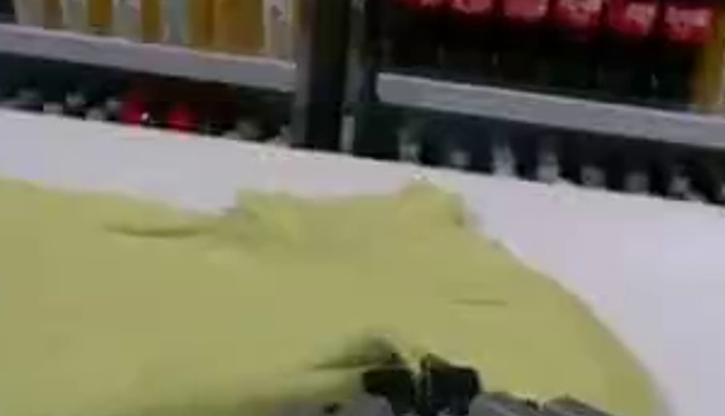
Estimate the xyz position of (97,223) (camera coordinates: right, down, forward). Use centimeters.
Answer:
(-15.7, 1.0, 48.4)

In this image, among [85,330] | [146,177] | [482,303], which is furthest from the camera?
[146,177]

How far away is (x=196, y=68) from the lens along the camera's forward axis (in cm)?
112.8

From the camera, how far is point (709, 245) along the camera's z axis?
0.543 meters

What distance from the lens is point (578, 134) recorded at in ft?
4.257

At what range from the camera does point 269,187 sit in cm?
56.3

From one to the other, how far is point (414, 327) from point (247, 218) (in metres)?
0.145

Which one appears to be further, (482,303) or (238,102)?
(238,102)

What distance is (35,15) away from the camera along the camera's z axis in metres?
1.166

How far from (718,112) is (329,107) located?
1.724 feet

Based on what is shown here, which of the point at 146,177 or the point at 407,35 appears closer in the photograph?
the point at 146,177

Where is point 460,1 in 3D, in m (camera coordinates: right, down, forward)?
(0.132, -0.276, 1.071)

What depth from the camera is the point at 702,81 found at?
3.518ft

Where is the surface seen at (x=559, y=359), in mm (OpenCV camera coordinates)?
(98, 75, 393)

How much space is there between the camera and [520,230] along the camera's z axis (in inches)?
21.21

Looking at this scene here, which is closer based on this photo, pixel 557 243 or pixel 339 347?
pixel 339 347

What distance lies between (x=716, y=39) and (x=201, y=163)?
2.518ft

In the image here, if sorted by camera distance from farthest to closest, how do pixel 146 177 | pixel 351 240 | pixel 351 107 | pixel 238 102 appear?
pixel 238 102 → pixel 351 107 → pixel 146 177 → pixel 351 240

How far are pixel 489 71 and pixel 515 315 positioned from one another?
0.729 meters

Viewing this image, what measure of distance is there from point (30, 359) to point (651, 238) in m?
0.398

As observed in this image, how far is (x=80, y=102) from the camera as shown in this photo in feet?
4.342

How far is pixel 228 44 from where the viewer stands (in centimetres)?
114.4

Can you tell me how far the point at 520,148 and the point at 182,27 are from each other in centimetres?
54.8
